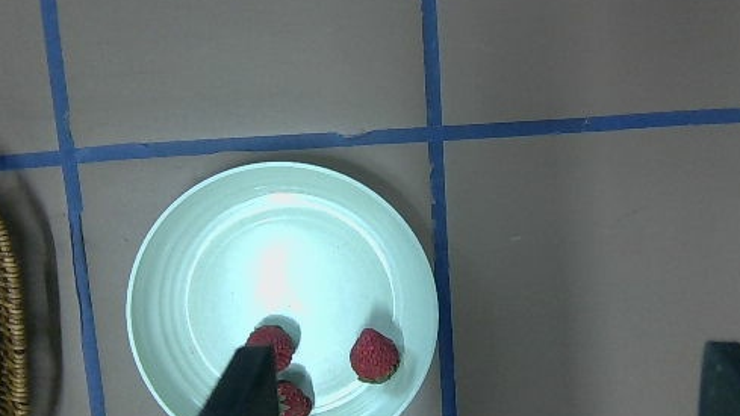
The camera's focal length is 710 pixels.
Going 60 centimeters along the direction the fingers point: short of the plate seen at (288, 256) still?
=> No
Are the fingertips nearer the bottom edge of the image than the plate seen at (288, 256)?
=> Yes
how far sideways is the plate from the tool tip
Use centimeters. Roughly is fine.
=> Left: 11 centimeters
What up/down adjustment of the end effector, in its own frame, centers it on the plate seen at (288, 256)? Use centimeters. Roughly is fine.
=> Down: 6 centimeters
